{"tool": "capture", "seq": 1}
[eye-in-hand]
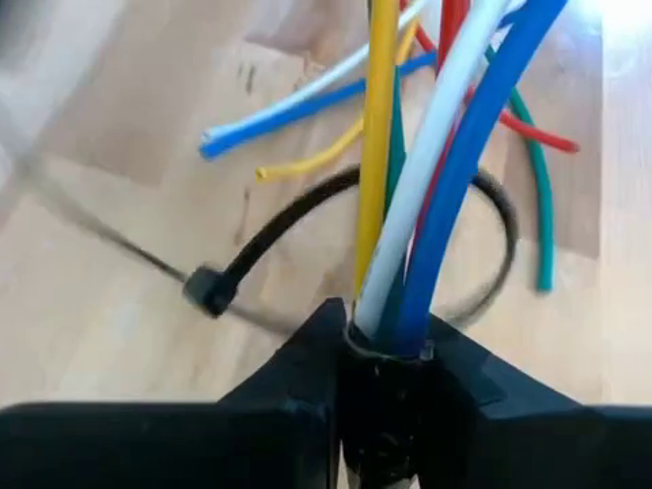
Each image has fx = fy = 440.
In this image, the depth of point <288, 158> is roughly 187 millimeters.
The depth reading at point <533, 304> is 176 millimeters.
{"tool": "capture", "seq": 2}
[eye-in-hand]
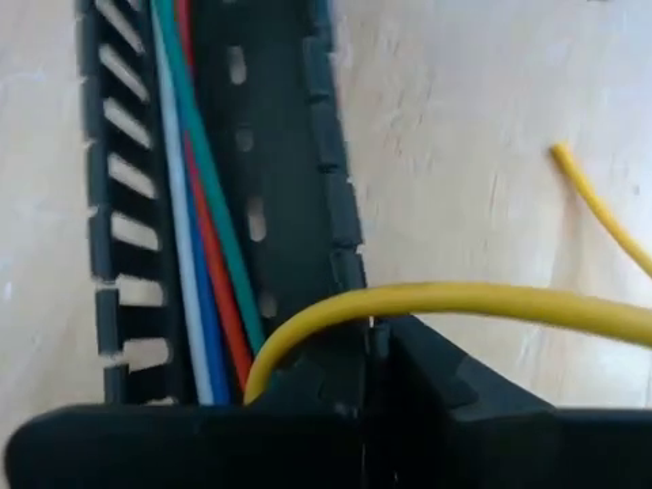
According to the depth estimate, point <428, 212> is 152 millimeters from the camera.
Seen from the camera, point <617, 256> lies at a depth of 164 millimeters.
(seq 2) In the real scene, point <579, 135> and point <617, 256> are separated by 48 millimeters, point to point.
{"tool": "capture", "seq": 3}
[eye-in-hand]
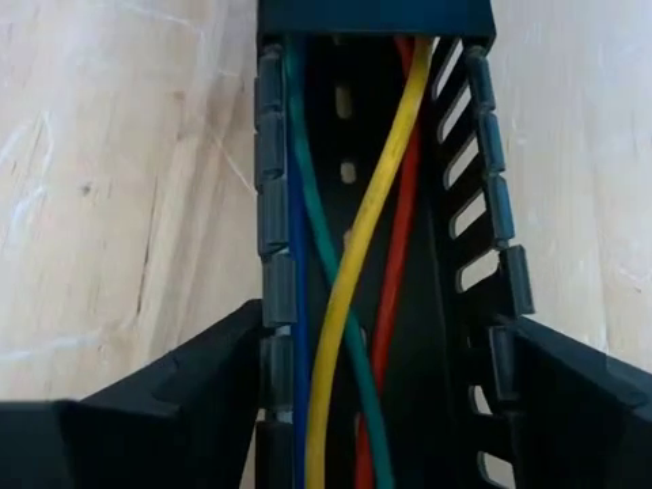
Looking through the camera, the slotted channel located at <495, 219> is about 89 millimeters away.
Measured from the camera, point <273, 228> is 83 millimeters away.
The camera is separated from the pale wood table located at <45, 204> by 127 millimeters.
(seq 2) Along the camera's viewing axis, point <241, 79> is 138 millimeters out.
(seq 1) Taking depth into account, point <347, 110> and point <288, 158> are 38 millimeters apart.
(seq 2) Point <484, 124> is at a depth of 163 millimeters.
